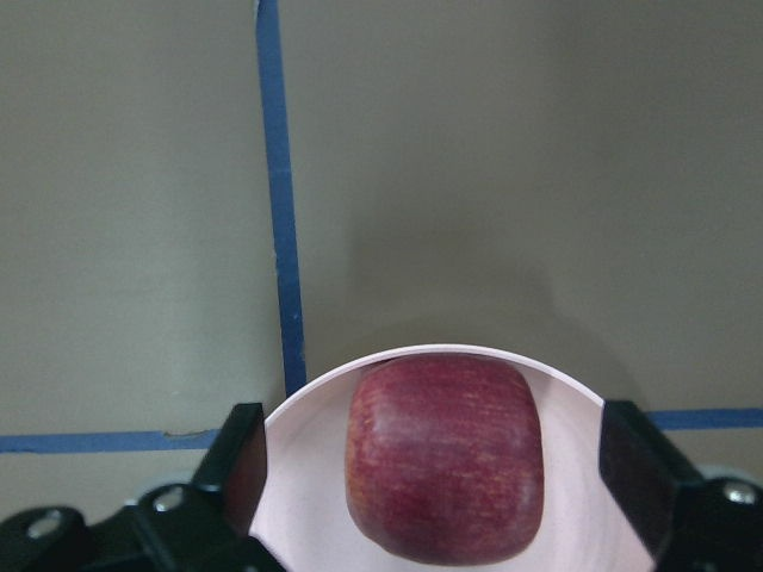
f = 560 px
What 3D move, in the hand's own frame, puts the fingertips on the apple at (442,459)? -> right: 5 millimeters, down: 22 millimeters and forward: 16 millimeters
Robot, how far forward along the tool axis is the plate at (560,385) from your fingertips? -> 69 millimeters
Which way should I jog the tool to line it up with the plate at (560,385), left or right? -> right
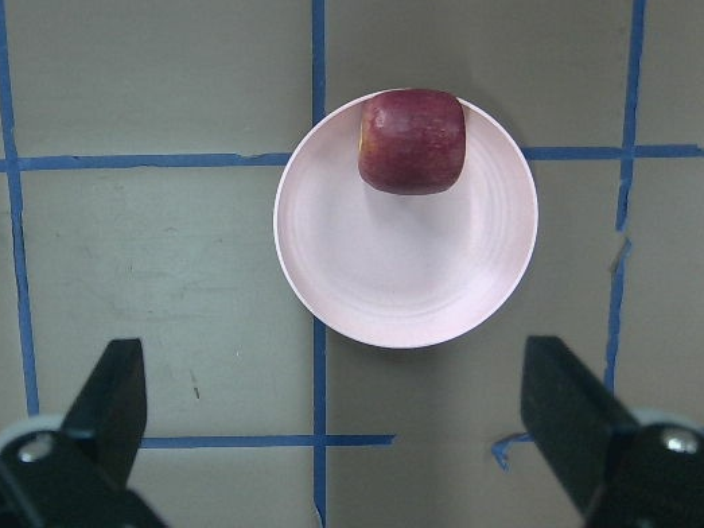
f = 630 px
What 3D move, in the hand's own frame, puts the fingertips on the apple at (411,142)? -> right: 63 millimeters, up: 25 millimeters and forward: 263 millimeters
